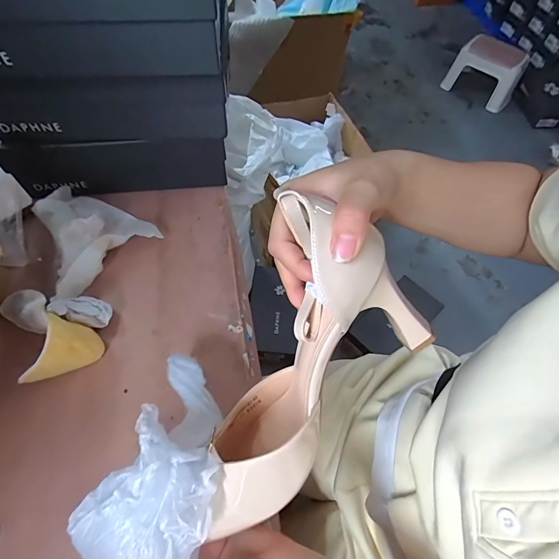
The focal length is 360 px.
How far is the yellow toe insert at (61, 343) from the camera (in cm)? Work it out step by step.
Endpoints: (51, 313), (20, 383)
Physical size ≈ 8.5 cm
Size in pixels = sqrt((51 - 20)^2 + (383 - 313)^2) = 77 px
Depth = focal length * physical size / size in pixels = 360 * 8.5 / 77 = 39.7 cm
